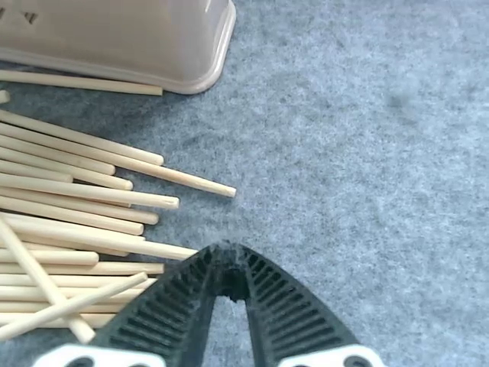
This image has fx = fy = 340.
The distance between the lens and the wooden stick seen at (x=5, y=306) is 14.0 centimeters.
